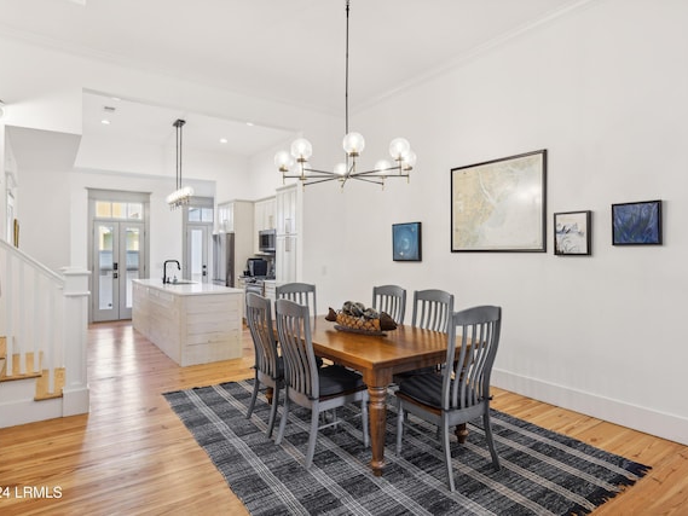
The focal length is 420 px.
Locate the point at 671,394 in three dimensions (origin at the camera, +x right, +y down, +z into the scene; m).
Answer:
(2.24, 0.93, 2.81)

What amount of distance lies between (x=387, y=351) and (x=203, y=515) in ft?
4.18

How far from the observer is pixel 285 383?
2.82 metres

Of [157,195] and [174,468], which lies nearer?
[174,468]

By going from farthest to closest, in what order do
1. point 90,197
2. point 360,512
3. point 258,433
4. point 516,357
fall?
point 90,197
point 516,357
point 258,433
point 360,512

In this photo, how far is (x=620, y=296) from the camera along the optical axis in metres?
3.06

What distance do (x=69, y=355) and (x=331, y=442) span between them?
2135 mm

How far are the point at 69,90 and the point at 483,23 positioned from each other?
3874 millimetres

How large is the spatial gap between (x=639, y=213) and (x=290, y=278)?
15.4ft

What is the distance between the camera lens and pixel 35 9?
3.43m

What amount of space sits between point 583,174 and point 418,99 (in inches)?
85.2

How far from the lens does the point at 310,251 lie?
5676mm

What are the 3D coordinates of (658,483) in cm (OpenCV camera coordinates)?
(175, 126, 229)

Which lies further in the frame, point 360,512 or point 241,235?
point 241,235

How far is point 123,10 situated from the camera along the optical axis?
11.3 ft

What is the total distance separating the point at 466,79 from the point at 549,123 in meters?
1.11

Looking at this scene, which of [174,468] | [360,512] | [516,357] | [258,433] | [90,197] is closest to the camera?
[360,512]

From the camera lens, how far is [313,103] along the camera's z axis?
5.46m

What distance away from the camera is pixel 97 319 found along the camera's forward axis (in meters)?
7.72

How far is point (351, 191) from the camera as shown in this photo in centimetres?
583

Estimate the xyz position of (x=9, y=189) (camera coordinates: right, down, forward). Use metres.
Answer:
(-3.66, -0.75, 4.66)

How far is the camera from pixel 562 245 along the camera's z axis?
339cm

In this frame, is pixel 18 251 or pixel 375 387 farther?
pixel 18 251
